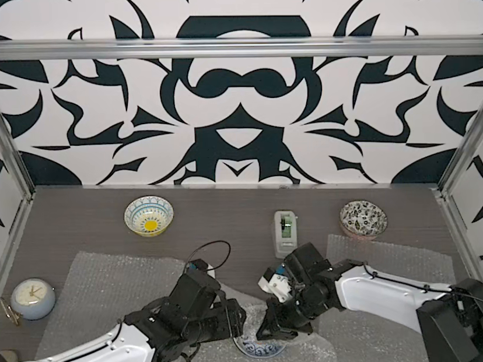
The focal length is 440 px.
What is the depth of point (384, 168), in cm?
123.2
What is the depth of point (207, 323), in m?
0.74
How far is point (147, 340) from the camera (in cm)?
59.6
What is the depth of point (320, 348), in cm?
91.3
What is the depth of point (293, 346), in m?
0.93
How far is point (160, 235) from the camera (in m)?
1.10
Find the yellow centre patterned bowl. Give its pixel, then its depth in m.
(146, 215), 1.143 m
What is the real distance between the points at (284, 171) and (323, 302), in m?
0.57
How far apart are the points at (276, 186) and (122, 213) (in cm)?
44.6
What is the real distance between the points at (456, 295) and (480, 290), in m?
0.03
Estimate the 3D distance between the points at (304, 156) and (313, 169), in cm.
5.7
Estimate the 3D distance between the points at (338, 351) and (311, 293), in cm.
24.3
